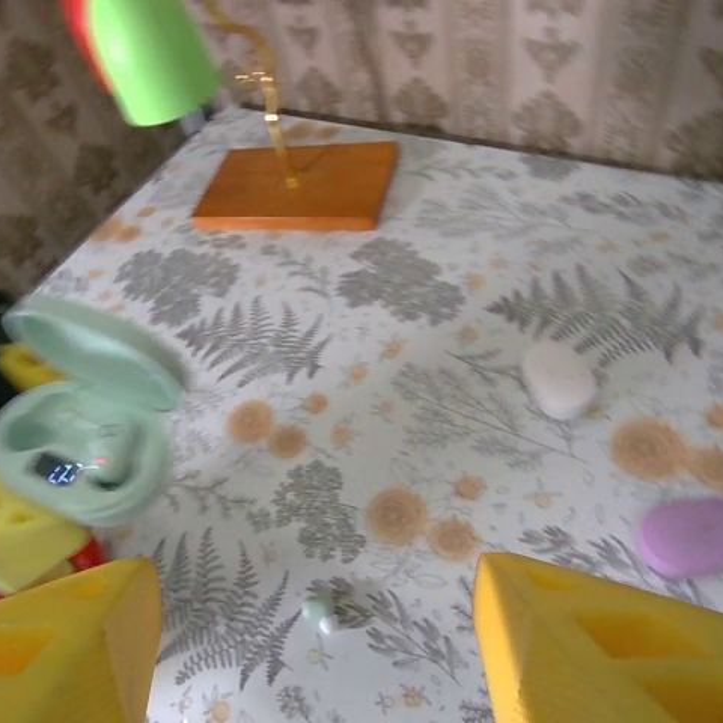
Relative to the end effector, the purple oval case at (702, 535) falls on the right.
The fingertips would draw level with the purple oval case at (702, 535) after a forward move of 18.4 cm.
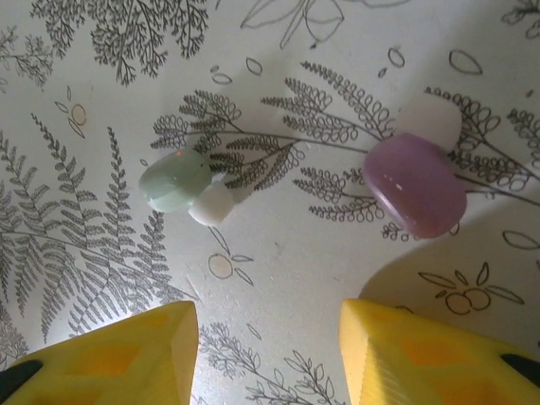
Relative to the end effector, the earbud at (412, 182) falls on the right.
